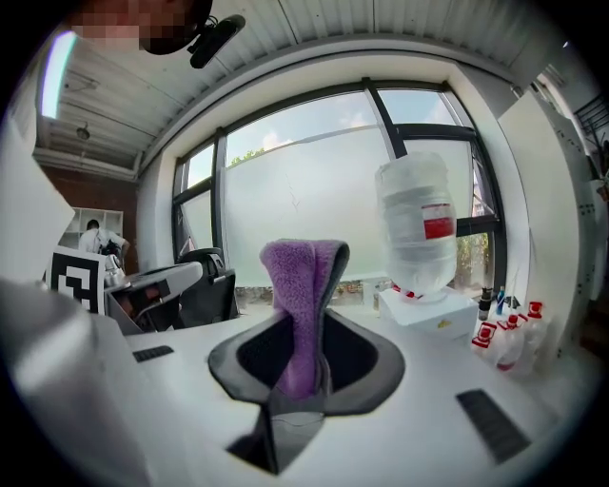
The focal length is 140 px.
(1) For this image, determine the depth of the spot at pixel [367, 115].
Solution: 95.8 centimeters
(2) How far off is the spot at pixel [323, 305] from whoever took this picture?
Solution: 9.6 centimeters
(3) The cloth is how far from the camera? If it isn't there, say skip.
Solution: 9.4 centimeters
